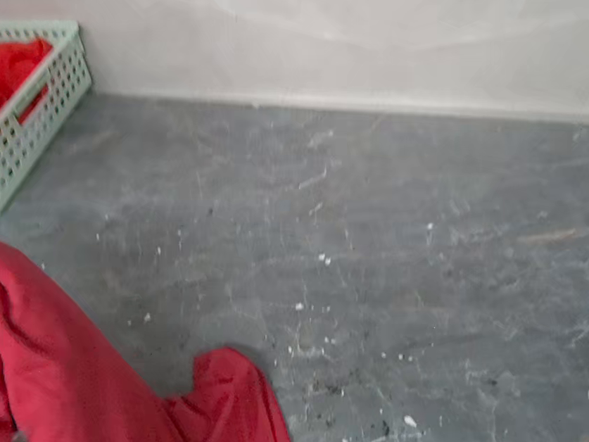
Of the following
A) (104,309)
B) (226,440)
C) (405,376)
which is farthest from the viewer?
(104,309)

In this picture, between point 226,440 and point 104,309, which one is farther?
point 104,309

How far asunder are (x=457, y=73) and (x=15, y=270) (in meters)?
0.479

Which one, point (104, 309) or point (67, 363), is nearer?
point (67, 363)

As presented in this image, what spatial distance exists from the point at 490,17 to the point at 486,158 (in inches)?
5.41

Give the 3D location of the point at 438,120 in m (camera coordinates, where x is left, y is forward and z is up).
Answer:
(-0.167, 0.560, 0.112)

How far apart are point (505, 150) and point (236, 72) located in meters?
0.332

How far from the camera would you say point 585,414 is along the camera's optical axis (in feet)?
1.173

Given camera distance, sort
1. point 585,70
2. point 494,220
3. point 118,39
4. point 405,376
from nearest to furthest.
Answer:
point 405,376 → point 494,220 → point 585,70 → point 118,39

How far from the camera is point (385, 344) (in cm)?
39.7

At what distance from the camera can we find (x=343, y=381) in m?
0.382

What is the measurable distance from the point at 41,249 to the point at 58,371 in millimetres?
278

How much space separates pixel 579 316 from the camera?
40.3 centimetres

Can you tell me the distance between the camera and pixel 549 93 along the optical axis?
538mm

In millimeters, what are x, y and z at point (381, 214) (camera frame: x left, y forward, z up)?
(-85, 479, 7)

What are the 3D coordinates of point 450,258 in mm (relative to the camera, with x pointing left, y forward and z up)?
(-142, 443, -31)

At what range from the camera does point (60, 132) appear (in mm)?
583

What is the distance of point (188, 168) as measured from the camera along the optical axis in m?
0.531

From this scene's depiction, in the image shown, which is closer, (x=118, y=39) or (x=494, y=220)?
(x=494, y=220)

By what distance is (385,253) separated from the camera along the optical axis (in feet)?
1.479

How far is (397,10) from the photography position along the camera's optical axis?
500 millimetres

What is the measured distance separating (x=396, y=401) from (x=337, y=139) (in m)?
0.283

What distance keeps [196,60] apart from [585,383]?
514mm
